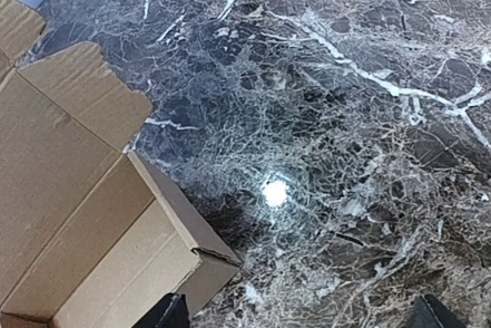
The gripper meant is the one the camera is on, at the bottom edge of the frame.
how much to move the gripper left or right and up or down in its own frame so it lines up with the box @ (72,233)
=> 159 millimeters left and 81 millimeters down
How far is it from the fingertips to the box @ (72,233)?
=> 209 millimeters
